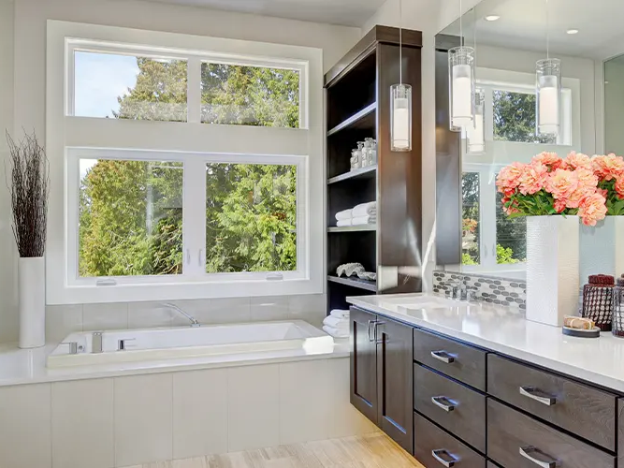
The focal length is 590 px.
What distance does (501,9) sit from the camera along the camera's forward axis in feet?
8.53

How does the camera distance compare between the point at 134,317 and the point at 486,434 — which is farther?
the point at 134,317

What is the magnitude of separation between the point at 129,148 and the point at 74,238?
2.19 ft

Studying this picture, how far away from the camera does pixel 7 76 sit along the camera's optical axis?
3893mm

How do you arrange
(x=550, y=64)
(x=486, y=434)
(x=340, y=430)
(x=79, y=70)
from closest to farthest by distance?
1. (x=486, y=434)
2. (x=550, y=64)
3. (x=340, y=430)
4. (x=79, y=70)

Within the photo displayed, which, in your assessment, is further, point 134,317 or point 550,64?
point 134,317

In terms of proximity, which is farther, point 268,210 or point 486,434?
point 268,210

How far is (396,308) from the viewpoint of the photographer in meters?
2.63

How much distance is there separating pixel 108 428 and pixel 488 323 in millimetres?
2007

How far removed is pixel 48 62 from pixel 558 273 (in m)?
3.37

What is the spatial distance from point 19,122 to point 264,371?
2190mm

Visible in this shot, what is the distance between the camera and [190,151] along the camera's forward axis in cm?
410

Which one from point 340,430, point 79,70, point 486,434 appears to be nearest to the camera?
point 486,434

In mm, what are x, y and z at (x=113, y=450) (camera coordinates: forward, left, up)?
(3089, 967, -1073)

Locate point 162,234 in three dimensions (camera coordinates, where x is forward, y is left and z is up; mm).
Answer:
(4153, 989, -4)

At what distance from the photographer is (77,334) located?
3886mm

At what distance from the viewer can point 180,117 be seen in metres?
4.14

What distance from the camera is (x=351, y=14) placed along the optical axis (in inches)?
162

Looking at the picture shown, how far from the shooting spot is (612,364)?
1.35 meters

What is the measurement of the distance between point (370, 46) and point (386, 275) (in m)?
1.28

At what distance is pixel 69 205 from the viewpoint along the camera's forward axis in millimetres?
3985

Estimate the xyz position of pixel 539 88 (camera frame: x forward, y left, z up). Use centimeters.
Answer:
(212, -84, 54)

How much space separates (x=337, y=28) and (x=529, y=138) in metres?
2.34
